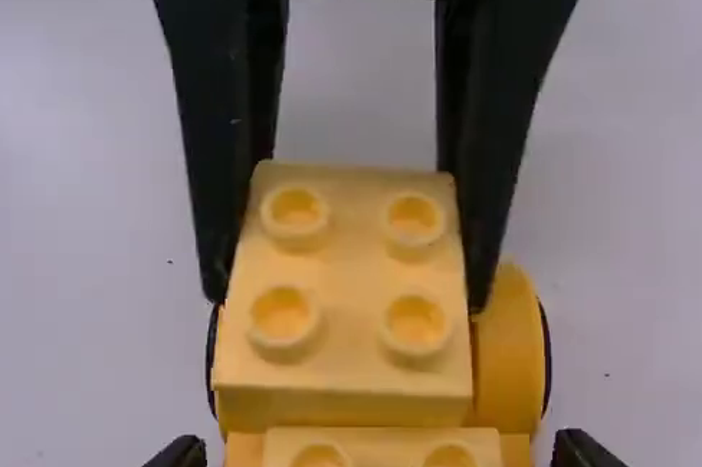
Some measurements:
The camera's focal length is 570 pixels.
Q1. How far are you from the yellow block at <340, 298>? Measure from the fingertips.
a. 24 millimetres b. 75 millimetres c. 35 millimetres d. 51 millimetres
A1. c

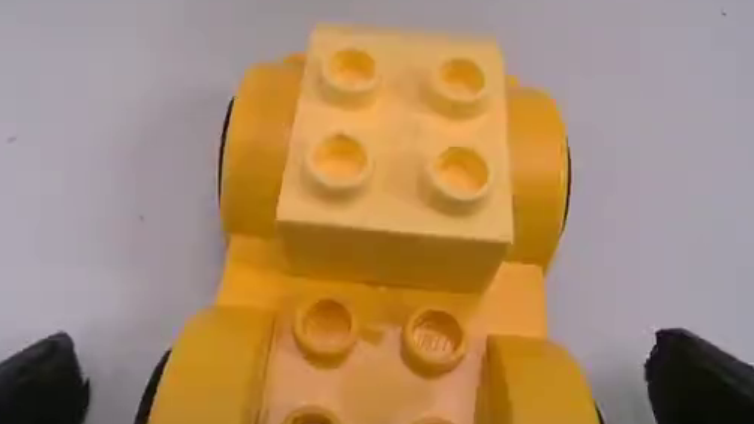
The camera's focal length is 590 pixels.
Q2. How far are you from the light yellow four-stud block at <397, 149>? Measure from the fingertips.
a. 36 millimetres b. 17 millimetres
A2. a

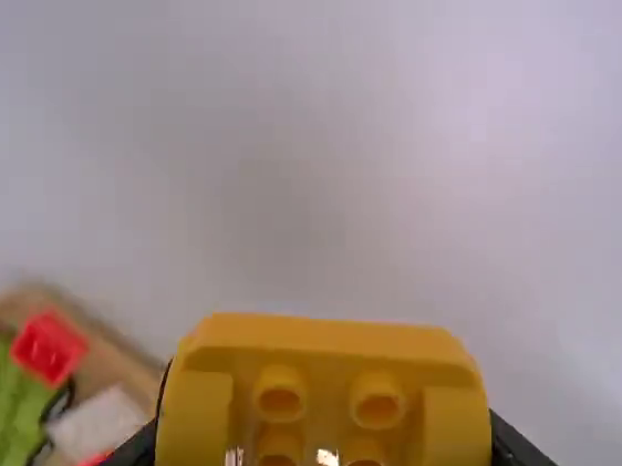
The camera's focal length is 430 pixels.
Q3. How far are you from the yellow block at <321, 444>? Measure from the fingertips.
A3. 21 millimetres

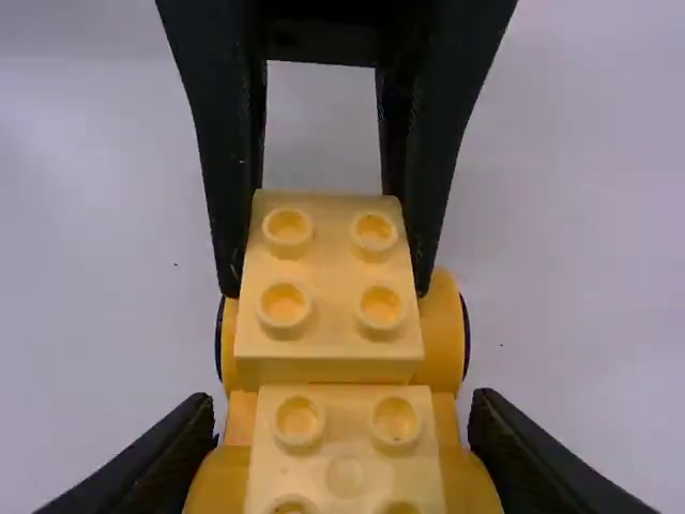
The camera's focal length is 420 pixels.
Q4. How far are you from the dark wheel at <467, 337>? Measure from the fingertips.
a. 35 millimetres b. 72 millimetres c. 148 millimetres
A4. a

